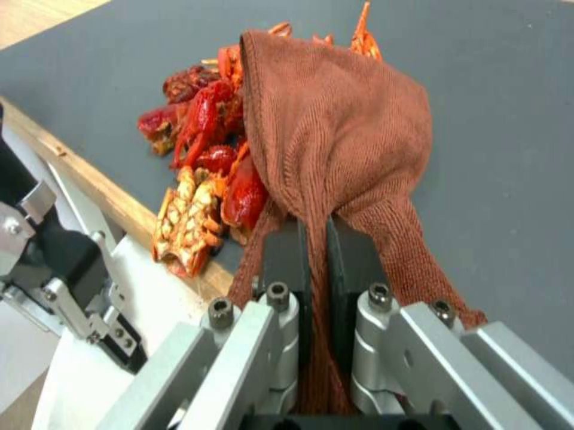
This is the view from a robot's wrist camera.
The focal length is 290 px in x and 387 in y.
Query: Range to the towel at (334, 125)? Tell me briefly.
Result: Maybe 14.8 cm.
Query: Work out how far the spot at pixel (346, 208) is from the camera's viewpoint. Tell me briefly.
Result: The depth is 13.7 cm.
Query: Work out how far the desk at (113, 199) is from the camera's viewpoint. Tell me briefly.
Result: Its depth is about 19.2 cm.
